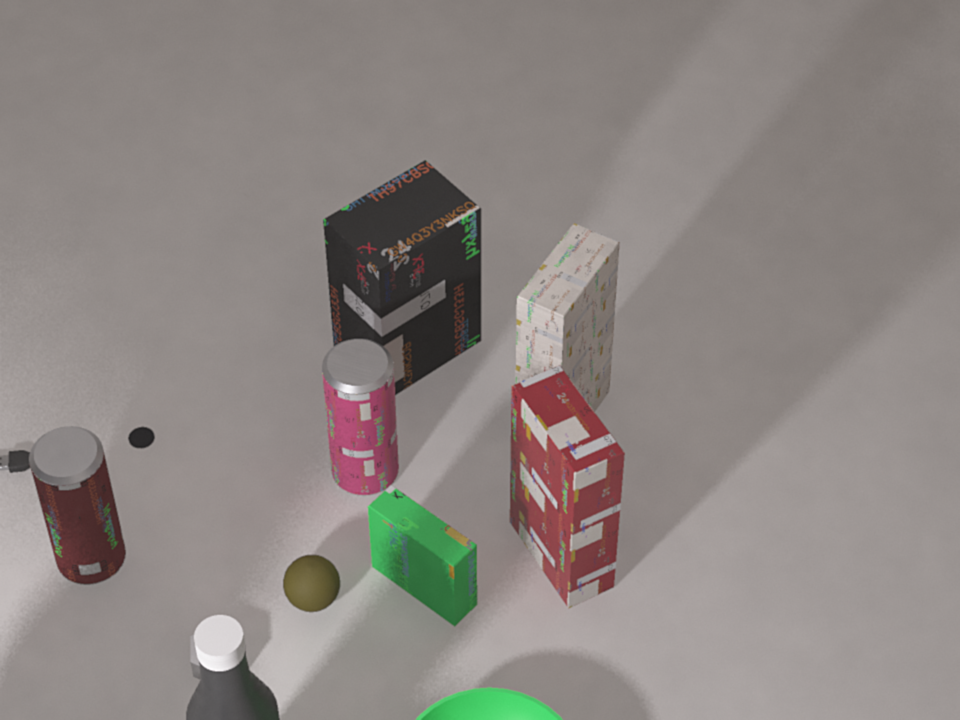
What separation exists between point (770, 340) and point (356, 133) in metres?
0.43

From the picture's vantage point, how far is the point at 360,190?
1.90m

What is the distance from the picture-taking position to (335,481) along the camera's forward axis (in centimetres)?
169.0

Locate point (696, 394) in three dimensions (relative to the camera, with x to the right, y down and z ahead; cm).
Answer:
(17.5, 2.8, 175.3)

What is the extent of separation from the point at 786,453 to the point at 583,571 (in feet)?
0.73

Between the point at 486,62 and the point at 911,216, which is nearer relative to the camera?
the point at 911,216

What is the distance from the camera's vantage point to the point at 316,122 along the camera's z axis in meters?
1.96

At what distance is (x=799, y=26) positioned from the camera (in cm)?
203.9

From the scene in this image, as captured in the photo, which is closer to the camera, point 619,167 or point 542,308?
point 542,308

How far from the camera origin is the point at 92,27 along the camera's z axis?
2040 millimetres

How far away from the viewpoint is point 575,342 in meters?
1.62

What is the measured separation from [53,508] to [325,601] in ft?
0.69

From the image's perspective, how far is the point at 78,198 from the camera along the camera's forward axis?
6.222ft

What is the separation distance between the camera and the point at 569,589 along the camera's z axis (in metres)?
1.60

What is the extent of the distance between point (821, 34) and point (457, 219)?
0.54 m

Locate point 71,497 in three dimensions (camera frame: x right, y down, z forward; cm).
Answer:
(-29.2, 9.8, 154.7)

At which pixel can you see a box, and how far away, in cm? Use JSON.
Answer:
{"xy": [423, 555], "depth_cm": 157.2}

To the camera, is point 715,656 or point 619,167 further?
point 619,167
